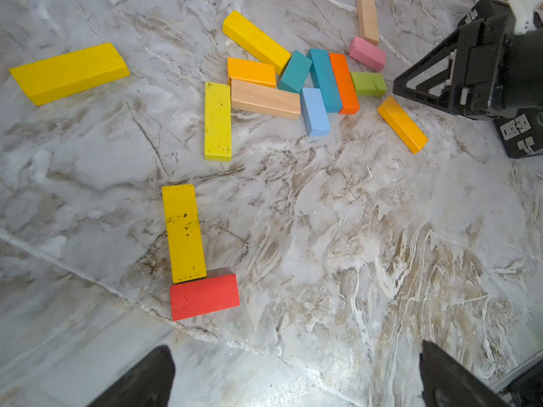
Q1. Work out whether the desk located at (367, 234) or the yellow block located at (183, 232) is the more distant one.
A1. the desk

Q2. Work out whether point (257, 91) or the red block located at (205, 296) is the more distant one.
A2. point (257, 91)

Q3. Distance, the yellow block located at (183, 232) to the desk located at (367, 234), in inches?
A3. 8.8 inches

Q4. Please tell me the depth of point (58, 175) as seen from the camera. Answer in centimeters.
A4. 25.4 centimeters

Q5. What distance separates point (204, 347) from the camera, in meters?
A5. 0.236 meters

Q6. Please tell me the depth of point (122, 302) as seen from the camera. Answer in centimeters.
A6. 23.4 centimeters

